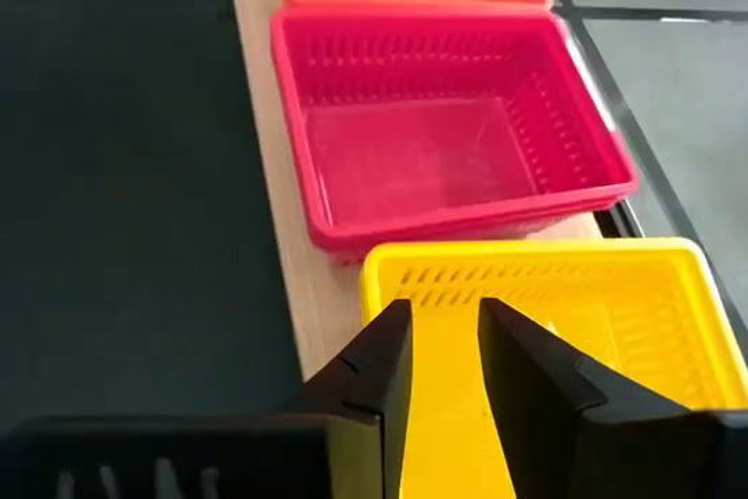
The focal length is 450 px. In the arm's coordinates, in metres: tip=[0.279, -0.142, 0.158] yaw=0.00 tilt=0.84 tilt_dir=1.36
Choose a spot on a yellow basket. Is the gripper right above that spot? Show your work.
Yellow basket: pixel (624, 319)
Where the gripper would land: (367, 405)
Gap right in the picture ≈ 0.117 m
Gap up in the picture ≈ 0.036 m
Picture right, in the arm's axes = (cos(yaw), sin(yaw)) = (cos(0.00), sin(0.00)) = (1.000, 0.000)
Picture up, in the arm's axes = (-sin(yaw), cos(yaw)) = (0.000, 1.000)
Move = gap right · picture right + gap up · picture up = 0.117 · (1.000, 0.000) + 0.036 · (0.000, 1.000) = (0.117, 0.036) m
New position = tip + move = (0.279, -0.142) + (0.117, 0.036) = (0.396, -0.106) m
Length of the move = √(0.117² + 0.036²) = 0.122 m
Lined up (within 0.02 m)? 0.122 ≥ 0.02, so no
